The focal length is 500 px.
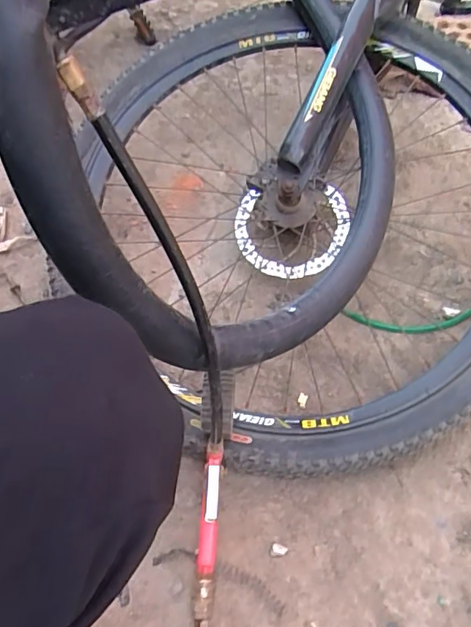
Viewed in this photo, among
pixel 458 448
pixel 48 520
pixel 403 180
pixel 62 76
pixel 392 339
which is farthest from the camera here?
pixel 403 180

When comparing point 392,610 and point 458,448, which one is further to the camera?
point 458,448

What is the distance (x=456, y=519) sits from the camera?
536 mm

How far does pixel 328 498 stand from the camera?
555 mm

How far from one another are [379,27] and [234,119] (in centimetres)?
30.9

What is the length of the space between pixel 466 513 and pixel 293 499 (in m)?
0.186

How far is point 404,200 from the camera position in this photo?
798 mm

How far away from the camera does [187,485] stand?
1.878 feet

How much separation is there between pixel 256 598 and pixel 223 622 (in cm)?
3.8

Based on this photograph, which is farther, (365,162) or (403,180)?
(403,180)

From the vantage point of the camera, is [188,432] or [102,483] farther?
[188,432]

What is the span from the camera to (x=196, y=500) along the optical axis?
1.853 ft

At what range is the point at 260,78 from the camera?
3.271 feet

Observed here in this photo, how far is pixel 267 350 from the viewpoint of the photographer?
1.533ft

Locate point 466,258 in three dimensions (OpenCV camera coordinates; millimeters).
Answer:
(335, -80, 723)

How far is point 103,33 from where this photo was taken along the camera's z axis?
1.103 metres

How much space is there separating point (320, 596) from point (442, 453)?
20.6cm

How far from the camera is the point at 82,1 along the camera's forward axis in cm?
87.3

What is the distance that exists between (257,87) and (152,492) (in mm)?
924

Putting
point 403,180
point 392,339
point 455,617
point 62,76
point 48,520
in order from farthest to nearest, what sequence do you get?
point 403,180
point 392,339
point 455,617
point 62,76
point 48,520

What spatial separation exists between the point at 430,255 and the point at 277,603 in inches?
19.57

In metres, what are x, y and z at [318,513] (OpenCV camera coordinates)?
(0.090, 0.218, 0.548)

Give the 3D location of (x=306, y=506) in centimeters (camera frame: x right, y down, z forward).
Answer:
(7.8, 21.2, 55.2)
